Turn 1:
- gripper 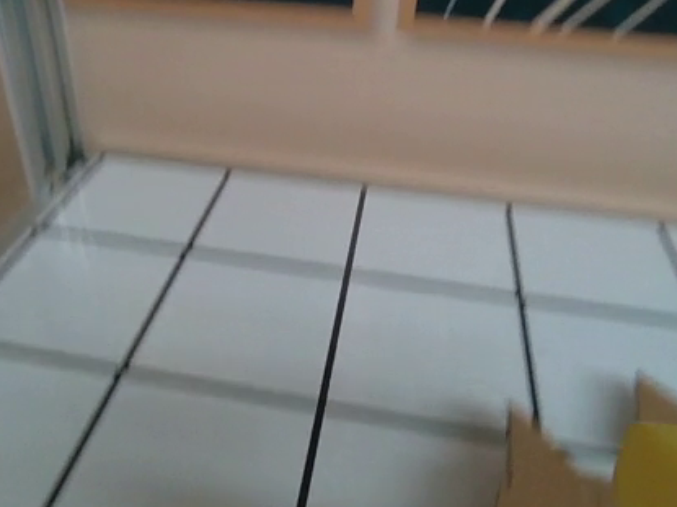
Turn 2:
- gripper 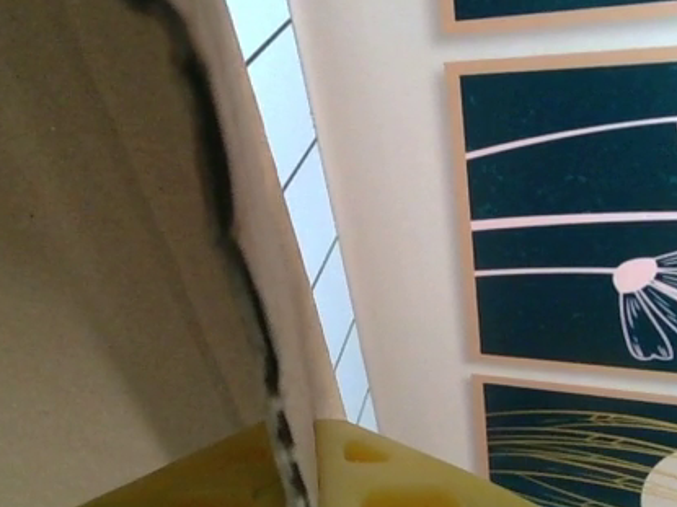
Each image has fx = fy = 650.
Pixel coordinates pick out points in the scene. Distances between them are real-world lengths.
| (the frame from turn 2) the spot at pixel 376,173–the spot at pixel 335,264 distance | 8.9 centimetres |
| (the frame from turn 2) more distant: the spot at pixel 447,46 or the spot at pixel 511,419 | The spot at pixel 511,419 |
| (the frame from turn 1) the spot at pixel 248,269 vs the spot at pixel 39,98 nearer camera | The spot at pixel 248,269 |
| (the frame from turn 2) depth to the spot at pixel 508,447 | 76.5 centimetres |
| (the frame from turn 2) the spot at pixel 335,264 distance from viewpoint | 58.3 centimetres |
